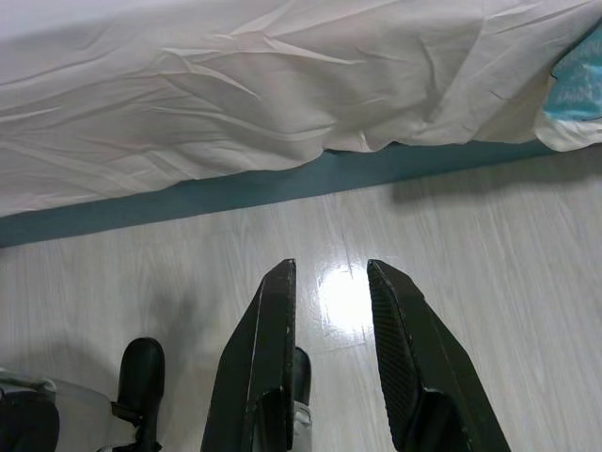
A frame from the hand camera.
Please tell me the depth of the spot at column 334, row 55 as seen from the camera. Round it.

12 in.

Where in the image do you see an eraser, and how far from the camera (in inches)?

Not found.

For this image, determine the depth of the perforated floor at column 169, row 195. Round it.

Can't see any perforated floor.

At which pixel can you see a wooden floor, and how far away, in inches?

column 470, row 265, 27 in

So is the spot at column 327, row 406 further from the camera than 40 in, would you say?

No.

